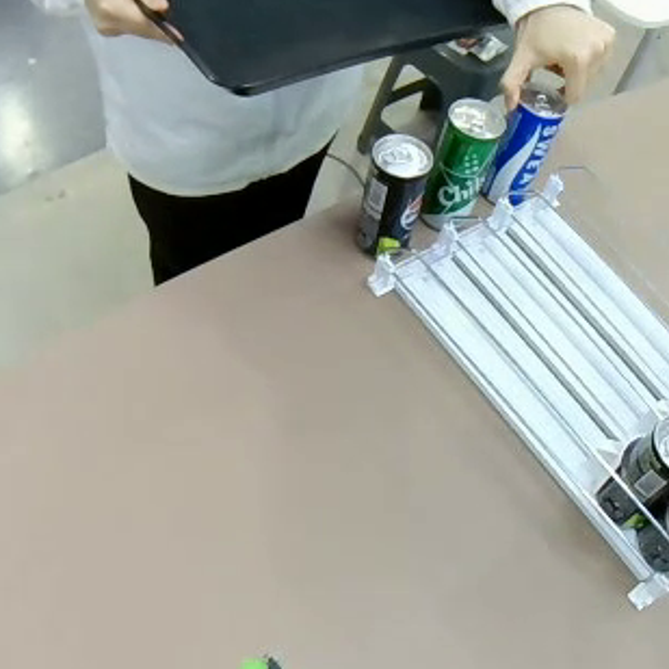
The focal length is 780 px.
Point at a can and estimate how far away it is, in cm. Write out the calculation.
Pixel: (403, 161)
Edges: (364, 190), (420, 200)
Size in pixels = sqrt((420 - 364)**2 + (200 - 190)**2) = 57 px
Physical size ~ 4.9 cm
Distance = focal length * physical size / size in pixels = 780 * 4.9 / 57 = 67.1 cm
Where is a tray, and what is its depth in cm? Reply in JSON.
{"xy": [282, 3], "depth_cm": 63.5}
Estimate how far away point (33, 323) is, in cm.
155.2
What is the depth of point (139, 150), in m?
0.85
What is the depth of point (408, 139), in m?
0.64
